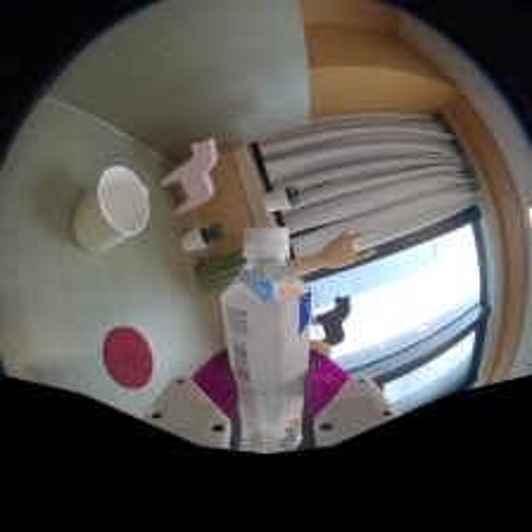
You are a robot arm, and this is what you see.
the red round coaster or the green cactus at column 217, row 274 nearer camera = The red round coaster
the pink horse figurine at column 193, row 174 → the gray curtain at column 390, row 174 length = 77.7 centimeters
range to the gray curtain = 70.9 centimeters
